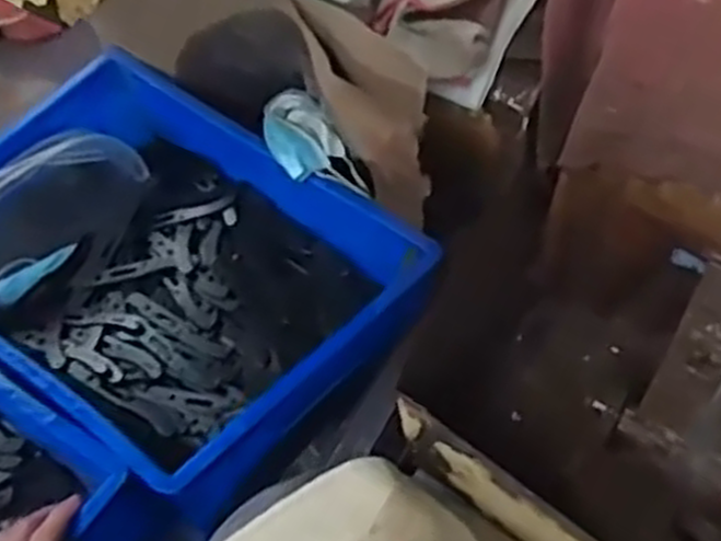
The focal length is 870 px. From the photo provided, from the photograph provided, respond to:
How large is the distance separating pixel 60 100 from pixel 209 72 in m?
0.168

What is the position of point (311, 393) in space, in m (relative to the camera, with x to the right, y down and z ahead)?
(-0.039, 0.100, 0.723)

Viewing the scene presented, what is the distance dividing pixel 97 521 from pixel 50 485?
0.172 meters

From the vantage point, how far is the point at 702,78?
538 millimetres

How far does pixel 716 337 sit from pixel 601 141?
7.11 inches

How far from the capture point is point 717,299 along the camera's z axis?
0.629 meters

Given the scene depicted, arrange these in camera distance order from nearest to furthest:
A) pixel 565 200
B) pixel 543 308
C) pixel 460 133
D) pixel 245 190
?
pixel 565 200 < pixel 460 133 < pixel 543 308 < pixel 245 190

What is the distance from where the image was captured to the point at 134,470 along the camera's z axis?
2.148ft

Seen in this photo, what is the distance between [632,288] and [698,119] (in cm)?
27.4

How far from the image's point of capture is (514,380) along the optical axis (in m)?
0.776

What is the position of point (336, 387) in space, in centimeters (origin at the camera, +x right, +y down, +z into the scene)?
(-1.9, 9.9, 75.0)

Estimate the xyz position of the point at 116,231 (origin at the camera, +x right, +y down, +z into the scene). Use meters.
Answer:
(-0.239, -0.039, 0.899)

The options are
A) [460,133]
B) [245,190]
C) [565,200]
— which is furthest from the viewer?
[245,190]

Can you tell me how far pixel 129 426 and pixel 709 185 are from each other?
1.664ft

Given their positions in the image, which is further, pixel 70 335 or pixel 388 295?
pixel 70 335

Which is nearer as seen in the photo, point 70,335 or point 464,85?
point 464,85

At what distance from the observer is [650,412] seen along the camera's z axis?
0.697 m

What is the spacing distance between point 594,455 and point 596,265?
0.185 m

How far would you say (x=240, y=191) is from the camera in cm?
89.1

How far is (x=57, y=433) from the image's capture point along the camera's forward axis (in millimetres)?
699

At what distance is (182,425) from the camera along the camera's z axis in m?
0.771

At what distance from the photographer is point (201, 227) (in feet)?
2.903

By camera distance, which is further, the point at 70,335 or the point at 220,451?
the point at 70,335
